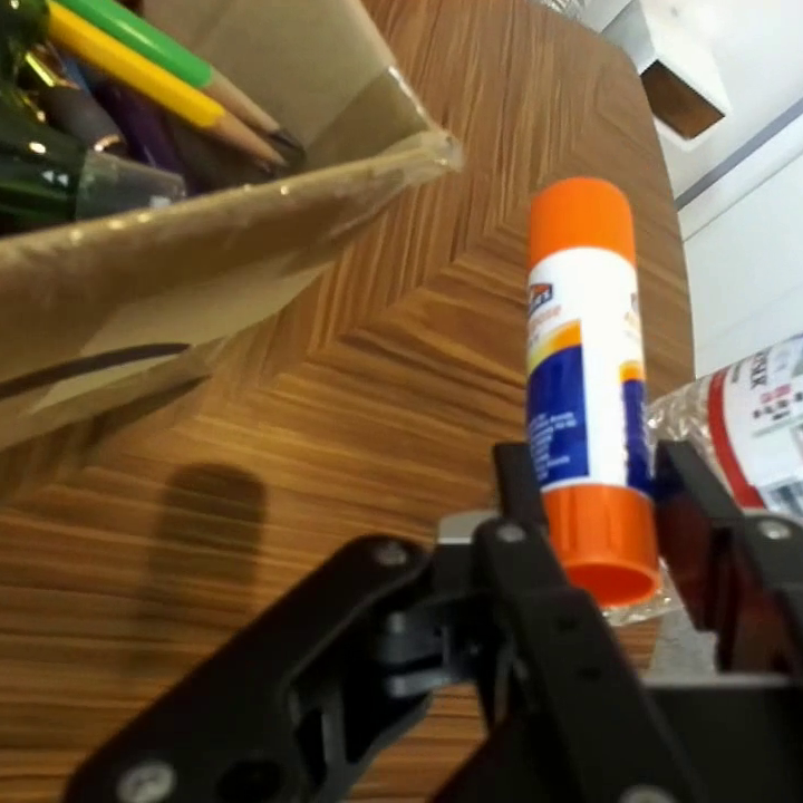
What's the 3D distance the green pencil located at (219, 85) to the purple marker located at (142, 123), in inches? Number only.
0.7

